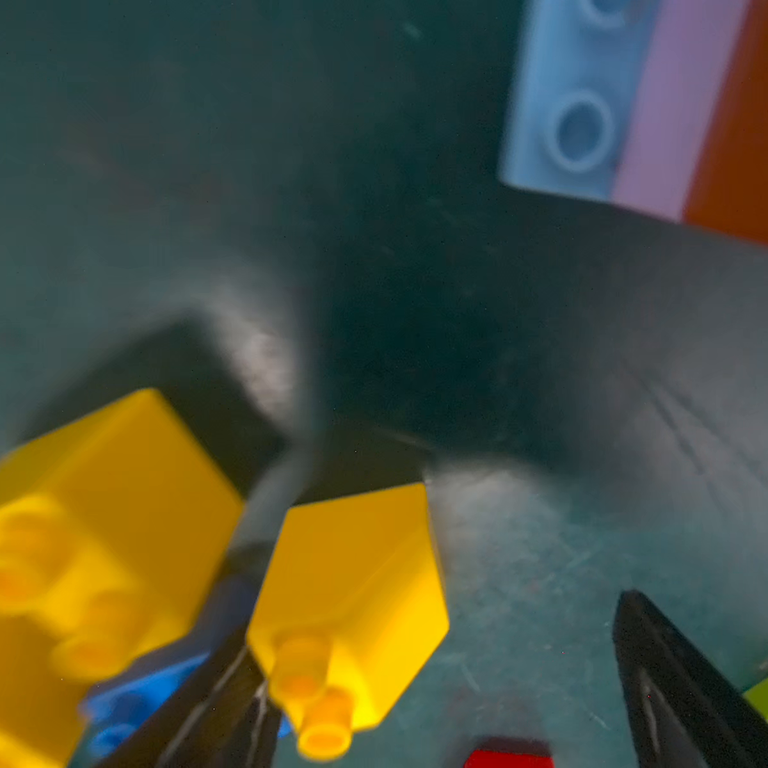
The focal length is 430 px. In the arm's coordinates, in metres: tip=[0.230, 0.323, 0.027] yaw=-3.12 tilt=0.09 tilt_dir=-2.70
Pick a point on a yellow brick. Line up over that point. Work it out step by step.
Yellow brick: at (345, 598)
Where the gripper would land: (438, 571)
Error right in the image ≈ -0.017 m
Error up in the image ≈ 0.026 m (measured parallel to the ground, though from here the point appears below the landing spot)
Image right, in the arm's axes = (cos(yaw), sin(yaw)) = (cos(-3.12), sin(-3.12)) = (-1.000, -0.022)
Image up, in the arm's axes = (-sin(yaw), cos(yaw)) = (0.022, -1.000)
Move = error right × image right + error up × image up = -0.017 × (-1.000, -0.022) + 0.026 × (0.022, -1.000) = (0.018, -0.026) m
New position = tip + move = (0.230, 0.323) + (0.018, -0.026) = (0.248, 0.297) m
Distance to move = √(0.018² + (-0.026)²) = 0.032 m
Lined up before moving (within 0.02 m)? 0.032 ≥ 0.02, so no
